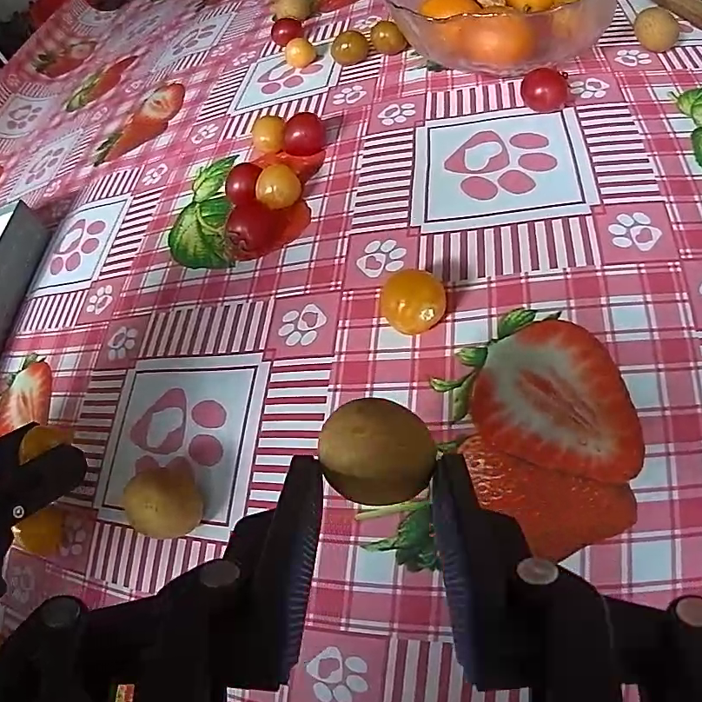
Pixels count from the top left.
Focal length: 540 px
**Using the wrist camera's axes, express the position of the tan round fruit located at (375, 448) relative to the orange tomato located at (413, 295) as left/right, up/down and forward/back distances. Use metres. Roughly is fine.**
0.01 metres left, 0.04 metres down and 0.06 metres back.

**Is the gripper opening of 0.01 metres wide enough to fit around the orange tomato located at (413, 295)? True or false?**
False.

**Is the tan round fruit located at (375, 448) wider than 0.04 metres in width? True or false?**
False.

